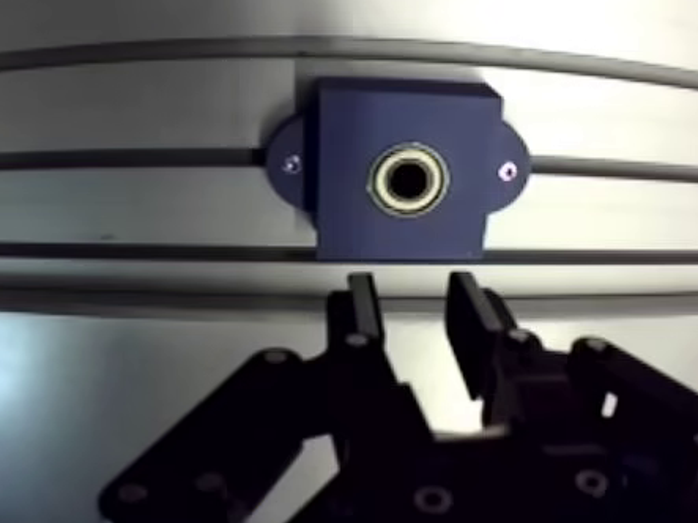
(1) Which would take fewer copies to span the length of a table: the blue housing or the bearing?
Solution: The blue housing.
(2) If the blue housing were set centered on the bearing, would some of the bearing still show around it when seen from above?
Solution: No.
